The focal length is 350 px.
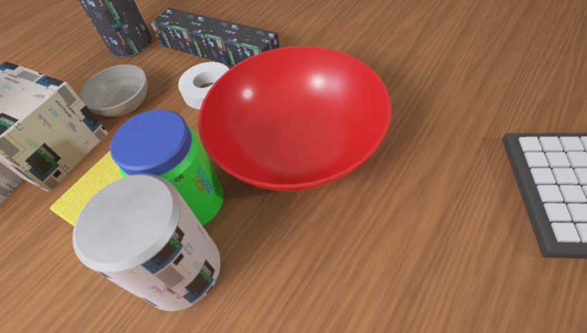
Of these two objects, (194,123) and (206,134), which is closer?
(206,134)

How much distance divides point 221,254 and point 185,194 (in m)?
0.072

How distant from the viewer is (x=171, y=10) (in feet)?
1.695

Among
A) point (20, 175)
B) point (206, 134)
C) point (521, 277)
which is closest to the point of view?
point (521, 277)

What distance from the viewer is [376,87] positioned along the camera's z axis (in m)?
0.364

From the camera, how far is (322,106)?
41.6 cm

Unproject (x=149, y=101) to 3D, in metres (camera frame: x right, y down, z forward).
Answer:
(-0.193, -0.086, 0.465)

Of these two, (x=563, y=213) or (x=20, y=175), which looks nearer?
(x=563, y=213)

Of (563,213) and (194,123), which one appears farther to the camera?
(194,123)

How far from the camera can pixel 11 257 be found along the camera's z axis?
1.148ft

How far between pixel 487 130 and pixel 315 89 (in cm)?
19.8

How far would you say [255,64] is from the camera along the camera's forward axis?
0.407 metres

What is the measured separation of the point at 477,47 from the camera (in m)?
0.462

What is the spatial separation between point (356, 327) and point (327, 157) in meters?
0.170

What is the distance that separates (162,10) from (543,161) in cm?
59.3

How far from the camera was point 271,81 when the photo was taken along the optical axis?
42.0 cm

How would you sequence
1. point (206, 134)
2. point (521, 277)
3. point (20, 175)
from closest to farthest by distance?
point (521, 277) → point (206, 134) → point (20, 175)

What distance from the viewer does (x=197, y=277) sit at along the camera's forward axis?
0.913 feet

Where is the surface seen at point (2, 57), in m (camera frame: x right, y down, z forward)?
(-0.469, -0.176, 0.561)

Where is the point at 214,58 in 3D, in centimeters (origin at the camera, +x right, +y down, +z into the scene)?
(-11.2, -15.3, 49.5)

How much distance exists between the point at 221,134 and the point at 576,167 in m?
0.351

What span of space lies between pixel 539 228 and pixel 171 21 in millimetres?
507

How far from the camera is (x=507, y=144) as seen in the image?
1.176ft
